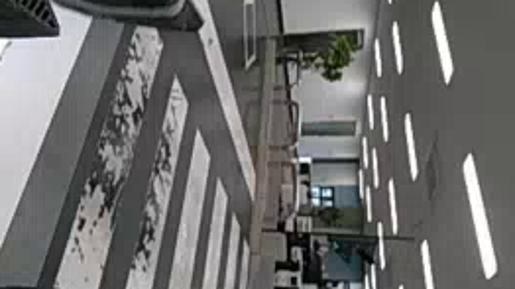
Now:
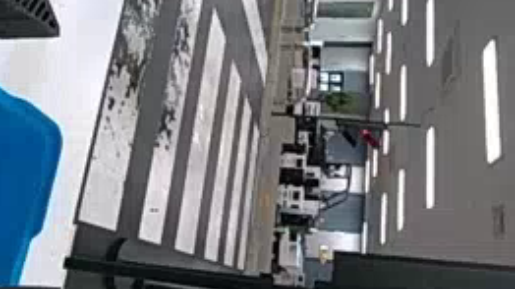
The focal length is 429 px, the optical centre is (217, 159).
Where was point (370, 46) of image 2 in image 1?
[357, 161]
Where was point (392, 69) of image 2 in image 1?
[380, 184]
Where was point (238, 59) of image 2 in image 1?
[224, 176]
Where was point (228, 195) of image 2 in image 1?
out of view
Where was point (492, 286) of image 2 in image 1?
out of view
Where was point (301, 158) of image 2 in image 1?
[296, 276]
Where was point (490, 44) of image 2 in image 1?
[468, 159]
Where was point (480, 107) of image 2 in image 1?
[469, 220]
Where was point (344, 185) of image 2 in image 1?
out of view
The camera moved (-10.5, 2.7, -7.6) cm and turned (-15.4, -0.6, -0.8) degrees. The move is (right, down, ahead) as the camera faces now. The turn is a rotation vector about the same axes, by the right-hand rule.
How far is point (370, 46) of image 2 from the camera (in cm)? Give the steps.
Same point in image 1: (357, 161)
Lens distortion: small
Without the rotation = (357, 161) rotated by (15.4, 0.6, 0.8) degrees = (368, 45)
Parallax in x = 368 - 370 = -2 px, too small to triangulate
Depth by eye ≈ 976.8 cm
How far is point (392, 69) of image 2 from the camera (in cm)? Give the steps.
Same point in image 1: (380, 184)
Lens distortion: small
Without the rotation = (380, 184) rotated by (15.4, 0.6, 0.8) degrees = (389, 70)
Parallax in x = 389 - 392 = -3 px, too small to triangulate
Depth by eye ≈ 905.6 cm
